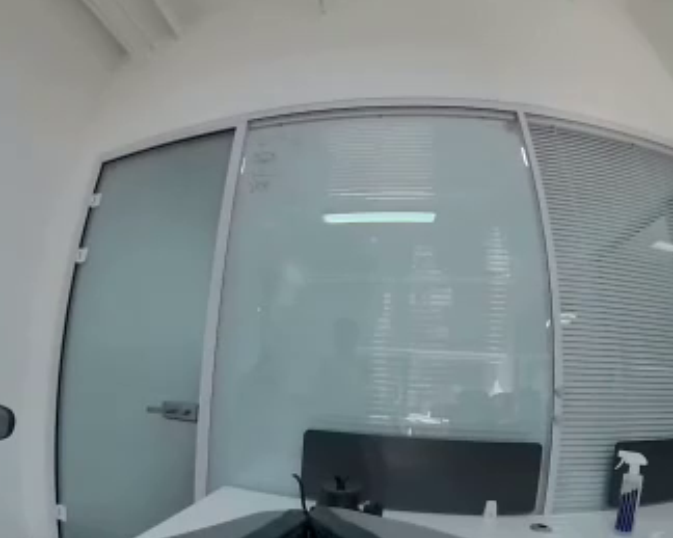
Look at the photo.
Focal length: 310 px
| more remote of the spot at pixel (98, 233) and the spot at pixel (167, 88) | The spot at pixel (167, 88). |
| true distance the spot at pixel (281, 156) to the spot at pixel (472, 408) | 4.1 ft. |
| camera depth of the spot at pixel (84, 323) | 4.2 ft. |
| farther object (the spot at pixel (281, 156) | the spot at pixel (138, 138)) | The spot at pixel (138, 138). |
